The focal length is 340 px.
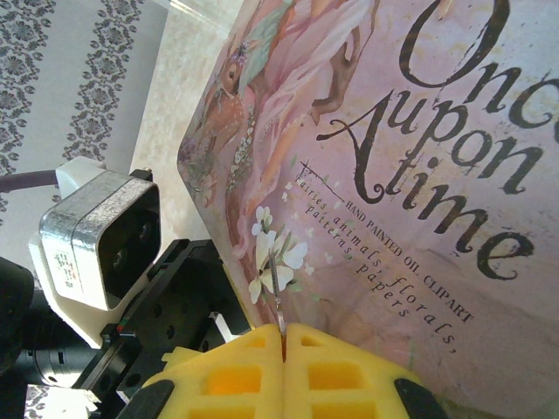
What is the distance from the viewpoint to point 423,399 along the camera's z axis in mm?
58

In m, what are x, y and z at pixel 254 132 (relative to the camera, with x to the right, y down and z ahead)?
(-0.011, -0.035, 0.151)

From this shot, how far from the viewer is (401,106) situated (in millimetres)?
93

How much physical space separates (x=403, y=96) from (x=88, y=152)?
0.708 meters

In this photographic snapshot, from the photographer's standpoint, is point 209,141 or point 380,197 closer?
point 380,197

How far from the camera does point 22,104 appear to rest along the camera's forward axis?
0.595 meters

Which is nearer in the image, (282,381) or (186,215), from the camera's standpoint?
(282,381)

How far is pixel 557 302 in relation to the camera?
2.36 inches

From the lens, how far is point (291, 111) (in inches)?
5.22

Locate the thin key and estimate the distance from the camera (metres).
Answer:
(276, 292), 0.120 metres

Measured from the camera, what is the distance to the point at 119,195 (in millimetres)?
130

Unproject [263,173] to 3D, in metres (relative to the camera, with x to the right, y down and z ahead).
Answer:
(-0.007, -0.016, 0.140)

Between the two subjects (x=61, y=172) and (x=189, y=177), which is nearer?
(x=61, y=172)

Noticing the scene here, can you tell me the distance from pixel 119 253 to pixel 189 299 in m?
0.064

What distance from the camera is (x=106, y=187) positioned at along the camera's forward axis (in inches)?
5.20

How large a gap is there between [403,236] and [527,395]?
3.9cm

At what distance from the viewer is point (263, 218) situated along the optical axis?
0.135 m

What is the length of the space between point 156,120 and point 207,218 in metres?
0.459
